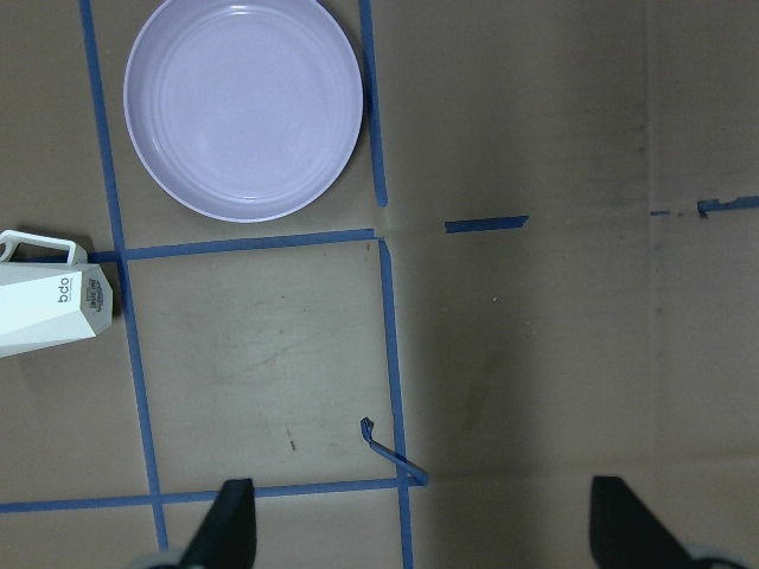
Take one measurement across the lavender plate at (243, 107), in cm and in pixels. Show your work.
Actual size: about 19.7 cm
Edges: (125, 111), (362, 111)
Apparent size = 362 - 125 = 237 px
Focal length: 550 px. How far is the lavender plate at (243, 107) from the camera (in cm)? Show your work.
Distance from the camera = focal length * actual size / apparent size = 550 * 19.7 / 237 = 45.7 cm
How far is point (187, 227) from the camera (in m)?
0.49
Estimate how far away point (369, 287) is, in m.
0.50
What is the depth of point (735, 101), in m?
0.47
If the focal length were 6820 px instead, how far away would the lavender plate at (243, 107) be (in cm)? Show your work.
Distance from the camera = focal length * actual size / apparent size = 6820 * 19.7 / 237 = 566.9 cm
